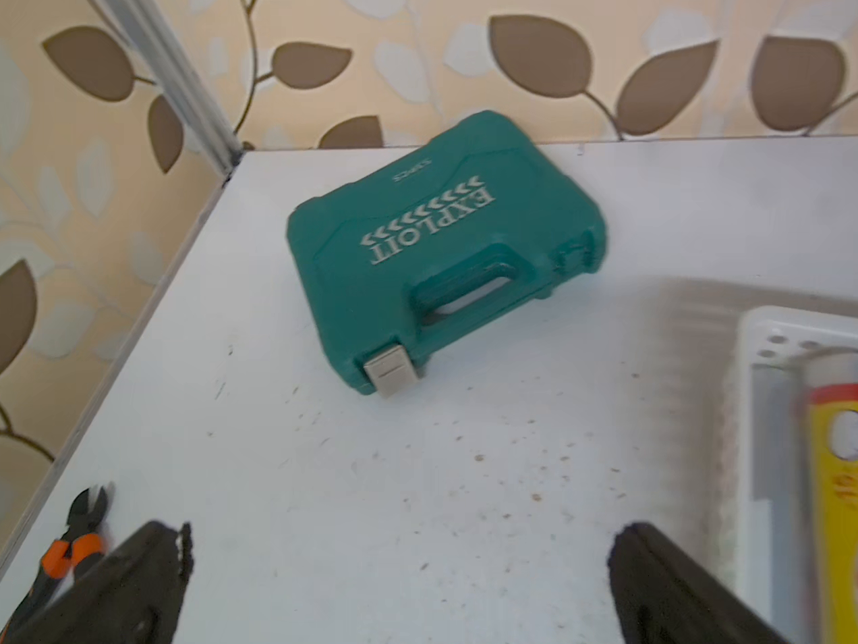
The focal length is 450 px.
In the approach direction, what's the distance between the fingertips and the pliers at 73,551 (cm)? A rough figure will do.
17 centimetres.
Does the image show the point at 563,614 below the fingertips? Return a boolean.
True.
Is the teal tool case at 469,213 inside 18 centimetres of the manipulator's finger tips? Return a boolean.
False
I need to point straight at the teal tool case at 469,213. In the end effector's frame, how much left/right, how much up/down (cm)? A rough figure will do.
6 centimetres to the right / 3 centimetres down.
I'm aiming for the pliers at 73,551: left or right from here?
Left.
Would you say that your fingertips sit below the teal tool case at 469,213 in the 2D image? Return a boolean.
True.
